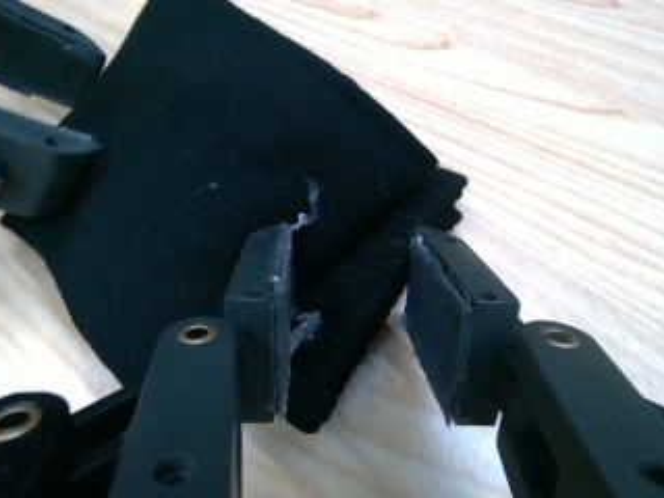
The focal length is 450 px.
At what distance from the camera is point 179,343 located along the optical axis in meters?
0.064

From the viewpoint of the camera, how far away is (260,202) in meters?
0.094

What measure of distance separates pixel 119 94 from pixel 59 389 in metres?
0.075

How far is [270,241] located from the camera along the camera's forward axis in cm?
8.5

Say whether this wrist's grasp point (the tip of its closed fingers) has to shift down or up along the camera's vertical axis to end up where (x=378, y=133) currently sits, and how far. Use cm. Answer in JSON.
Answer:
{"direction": "up", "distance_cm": 3.1}

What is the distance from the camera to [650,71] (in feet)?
0.552

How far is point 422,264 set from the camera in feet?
0.291

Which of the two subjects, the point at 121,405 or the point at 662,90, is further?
the point at 662,90

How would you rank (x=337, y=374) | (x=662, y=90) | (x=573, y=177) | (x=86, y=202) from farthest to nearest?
(x=662, y=90)
(x=573, y=177)
(x=86, y=202)
(x=337, y=374)

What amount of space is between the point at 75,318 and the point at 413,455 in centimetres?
8.8

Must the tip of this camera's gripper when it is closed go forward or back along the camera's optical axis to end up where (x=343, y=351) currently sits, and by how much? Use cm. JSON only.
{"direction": "back", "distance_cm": 2.2}

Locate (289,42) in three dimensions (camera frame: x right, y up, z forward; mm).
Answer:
(-9, 46, 99)

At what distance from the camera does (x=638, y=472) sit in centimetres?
4.7

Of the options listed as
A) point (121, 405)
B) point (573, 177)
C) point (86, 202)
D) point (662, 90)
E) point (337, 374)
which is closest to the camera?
point (121, 405)

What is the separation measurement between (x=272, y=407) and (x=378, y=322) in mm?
32

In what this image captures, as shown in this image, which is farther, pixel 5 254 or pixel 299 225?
pixel 5 254

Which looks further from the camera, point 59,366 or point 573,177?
point 573,177

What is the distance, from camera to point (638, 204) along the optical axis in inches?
5.44

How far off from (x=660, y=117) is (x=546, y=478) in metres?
0.146

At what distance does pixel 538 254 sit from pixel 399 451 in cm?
6.7

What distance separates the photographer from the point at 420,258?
0.297ft

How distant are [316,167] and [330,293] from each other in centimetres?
2.7

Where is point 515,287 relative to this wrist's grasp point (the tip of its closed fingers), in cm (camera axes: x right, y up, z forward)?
(4.5, -0.4, 1.1)

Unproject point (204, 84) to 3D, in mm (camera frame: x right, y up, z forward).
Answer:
(-32, 41, 111)

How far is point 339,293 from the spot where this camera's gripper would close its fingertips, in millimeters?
18

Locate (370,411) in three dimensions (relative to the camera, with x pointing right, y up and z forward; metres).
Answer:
(0.009, -0.038, 0.106)

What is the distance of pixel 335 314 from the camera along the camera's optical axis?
9.4 centimetres
